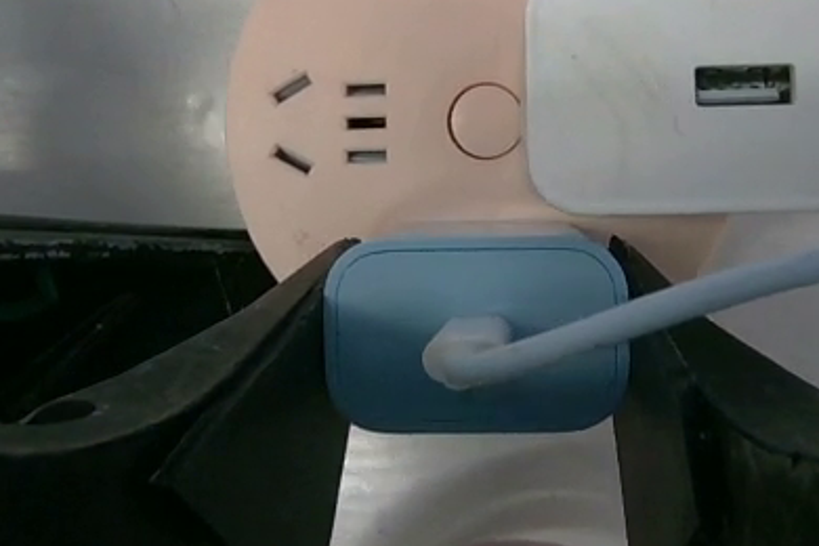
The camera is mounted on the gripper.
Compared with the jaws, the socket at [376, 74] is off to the left.
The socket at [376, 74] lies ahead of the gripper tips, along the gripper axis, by 0.03 m.
